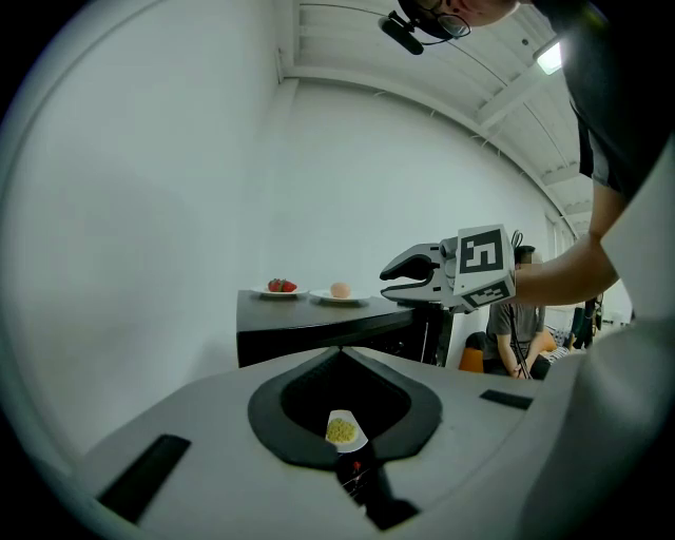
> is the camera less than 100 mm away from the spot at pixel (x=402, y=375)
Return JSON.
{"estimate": true}
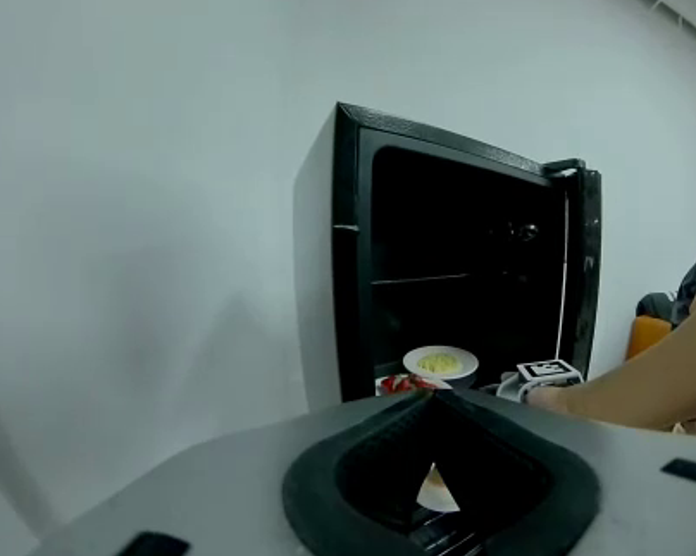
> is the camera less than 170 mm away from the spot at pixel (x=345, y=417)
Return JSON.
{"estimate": true}
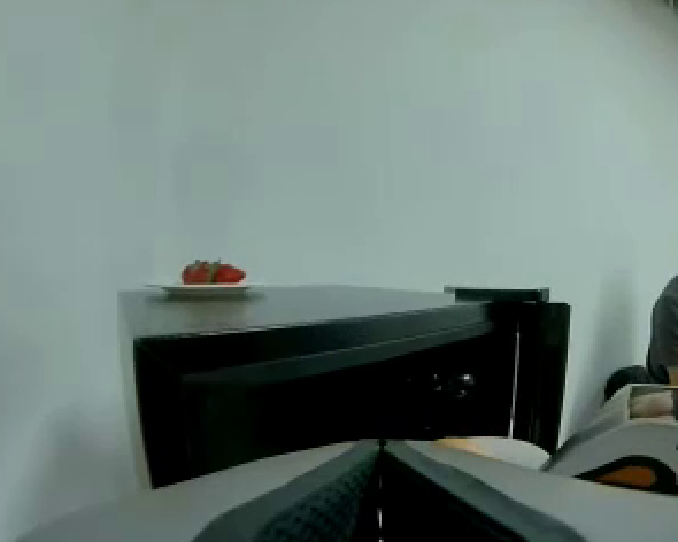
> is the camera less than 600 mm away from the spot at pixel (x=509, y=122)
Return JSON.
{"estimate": false}
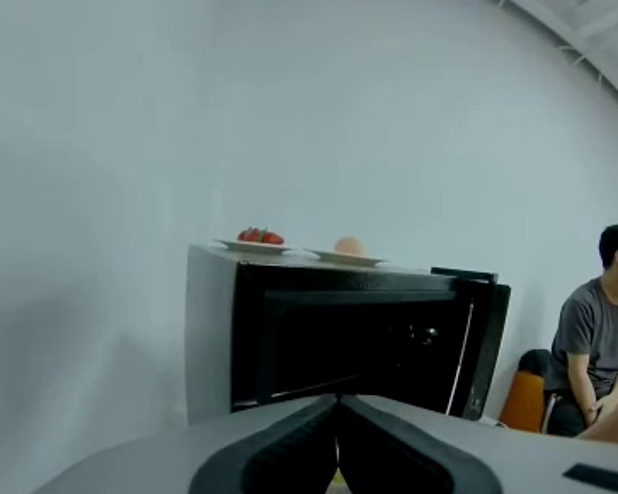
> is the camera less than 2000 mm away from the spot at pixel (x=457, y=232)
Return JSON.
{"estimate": true}
